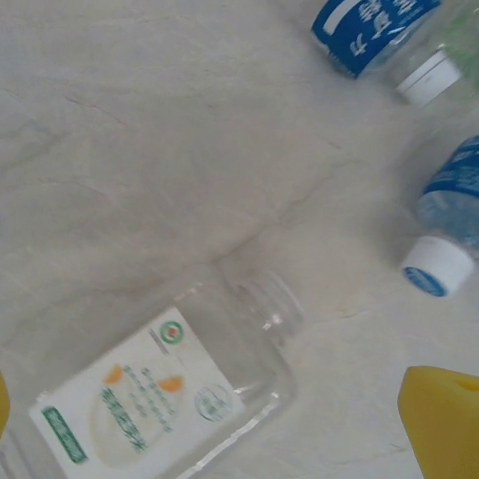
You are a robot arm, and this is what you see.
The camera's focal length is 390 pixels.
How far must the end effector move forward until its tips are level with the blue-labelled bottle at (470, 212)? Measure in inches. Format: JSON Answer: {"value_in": 4.8}
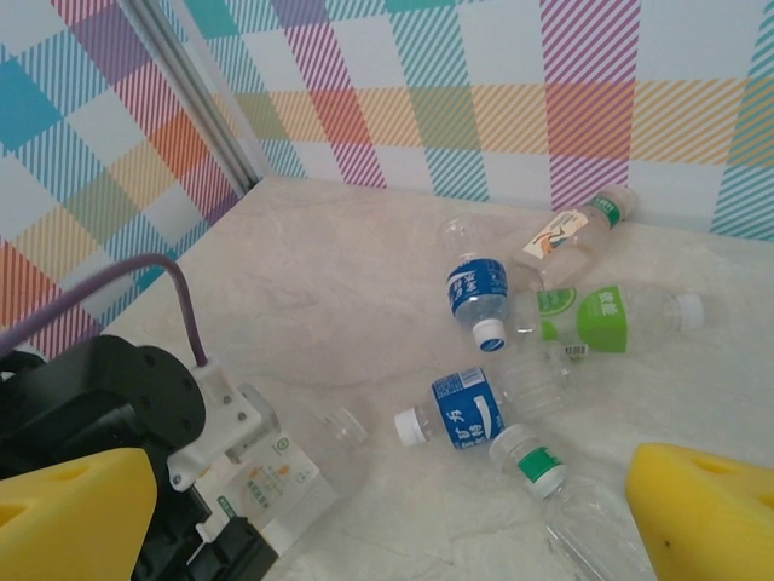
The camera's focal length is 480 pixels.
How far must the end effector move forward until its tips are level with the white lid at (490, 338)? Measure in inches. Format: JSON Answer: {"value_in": 12.9}
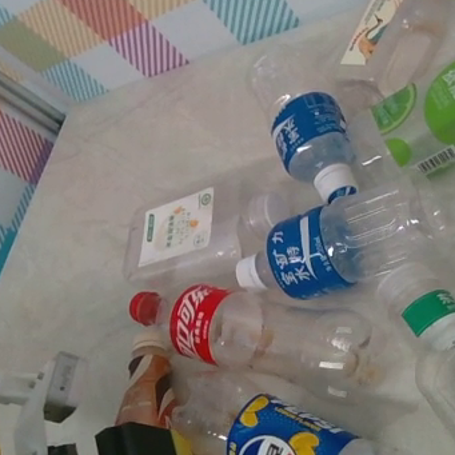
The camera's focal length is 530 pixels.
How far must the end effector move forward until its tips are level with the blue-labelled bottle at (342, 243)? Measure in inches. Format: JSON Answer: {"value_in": 9.9}
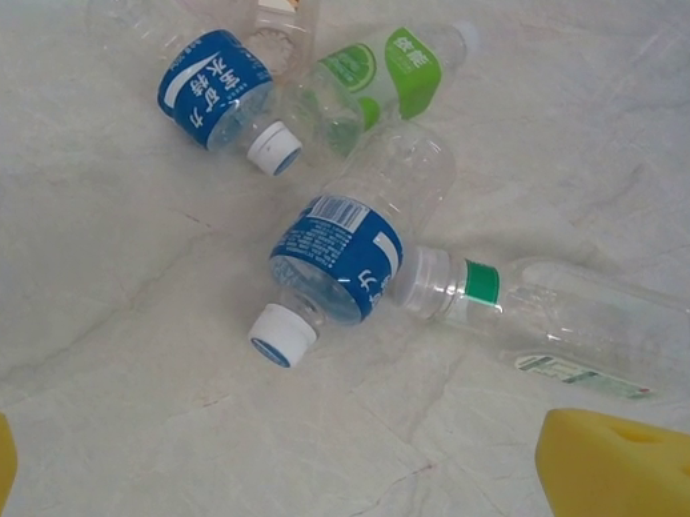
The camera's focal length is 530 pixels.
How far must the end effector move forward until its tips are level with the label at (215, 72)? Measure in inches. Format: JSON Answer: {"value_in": 10.0}
